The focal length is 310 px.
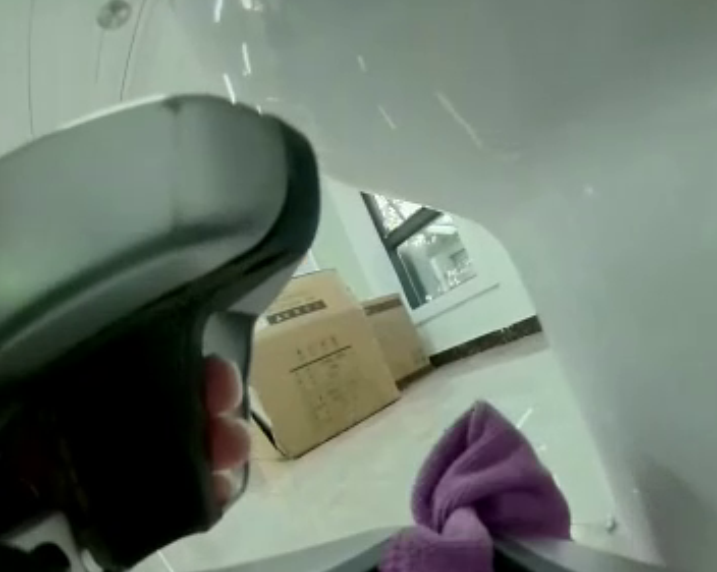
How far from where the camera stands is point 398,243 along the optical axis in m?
2.599

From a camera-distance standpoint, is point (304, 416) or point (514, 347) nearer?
point (304, 416)

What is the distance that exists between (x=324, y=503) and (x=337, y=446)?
0.442m

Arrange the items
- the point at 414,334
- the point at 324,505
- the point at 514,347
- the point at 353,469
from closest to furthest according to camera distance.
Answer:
1. the point at 324,505
2. the point at 353,469
3. the point at 514,347
4. the point at 414,334

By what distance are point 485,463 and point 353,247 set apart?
7.959 ft

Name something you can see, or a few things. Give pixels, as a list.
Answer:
- purple cloth [487, 469]

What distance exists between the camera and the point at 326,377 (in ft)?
3.879

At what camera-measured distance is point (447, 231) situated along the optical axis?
7.295ft

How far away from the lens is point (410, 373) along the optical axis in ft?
5.641

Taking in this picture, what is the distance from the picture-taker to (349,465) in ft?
2.124

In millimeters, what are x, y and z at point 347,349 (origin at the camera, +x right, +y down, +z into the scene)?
(-52, 256, 1284)

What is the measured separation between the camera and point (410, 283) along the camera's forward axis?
2.546 meters

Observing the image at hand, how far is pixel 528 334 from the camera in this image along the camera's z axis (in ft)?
4.886

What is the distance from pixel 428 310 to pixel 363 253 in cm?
74.7

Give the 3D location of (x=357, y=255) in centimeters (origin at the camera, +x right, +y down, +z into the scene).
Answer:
(-1.0, -23.6, 247.3)

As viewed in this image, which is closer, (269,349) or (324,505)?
(324,505)

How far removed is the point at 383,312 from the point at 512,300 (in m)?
0.737

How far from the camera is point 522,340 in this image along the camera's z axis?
1406 mm
